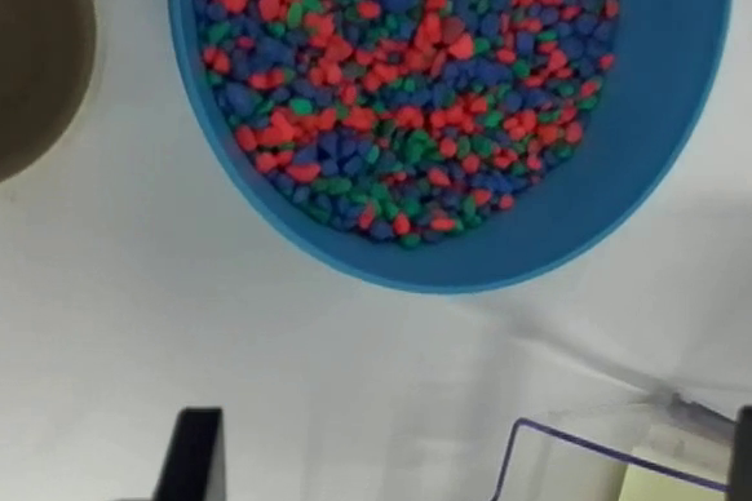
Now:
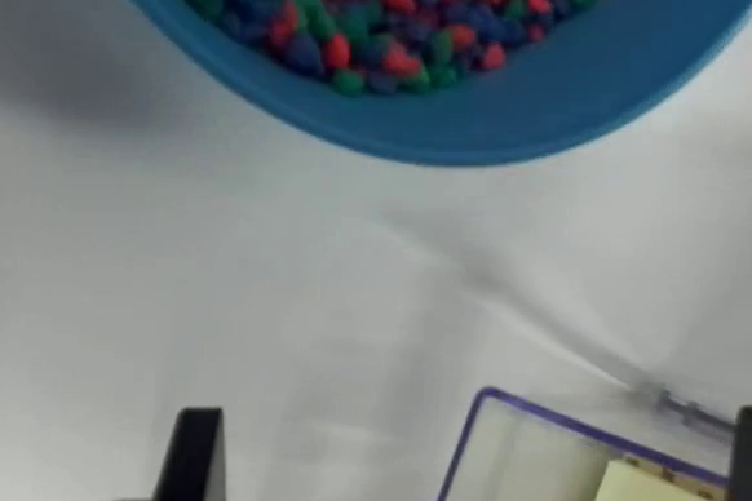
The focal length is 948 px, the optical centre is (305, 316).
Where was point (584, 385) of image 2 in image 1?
[611, 395]
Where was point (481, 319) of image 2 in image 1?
[526, 356]
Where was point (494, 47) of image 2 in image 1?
[505, 196]
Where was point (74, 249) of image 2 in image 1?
[243, 344]
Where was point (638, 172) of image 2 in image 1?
[636, 238]
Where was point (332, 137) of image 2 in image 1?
[401, 288]
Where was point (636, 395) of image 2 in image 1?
[653, 398]
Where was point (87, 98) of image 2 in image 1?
[244, 250]
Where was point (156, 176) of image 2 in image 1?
[292, 291]
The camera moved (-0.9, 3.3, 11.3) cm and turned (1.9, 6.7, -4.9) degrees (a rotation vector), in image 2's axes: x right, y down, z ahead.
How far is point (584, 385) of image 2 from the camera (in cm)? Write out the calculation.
Match in image 1: (611, 395)
Lens distortion: small
Corrected for the turn = (611, 395) rotated by (-1.9, -6.7, 4.9) degrees = (485, 445)
Shift in x = 485 - 584 = -99 px
Pixels from centre = 485 - 305 = 180 px
Depth = (focal length · move right - pixels from centre · move ahead) / shift = (948 · (-0.9) - 180 · 11.3) / (-99) = (-853.2 - 2034) / (-99) = -2887.2 / (-99) = 29.2 cm
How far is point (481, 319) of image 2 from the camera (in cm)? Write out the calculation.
Match in image 1: (526, 356)
Lens distortion: small
Corrected for the turn = (526, 356) rotated by (-1.9, -6.7, 4.9) degrees = (407, 400)
Shift in y = 400 - 319 = 81 px
Pixels from centre = 400 - 316 = 84 px
Depth = (focal length · move down - pixels from centre · move ahead) / shift = (948 · 3.3 - 84 · 11.3) / 81 = (3128.4 - 949.2) / 81 = 2179.2 / 81 = 26.9 cm
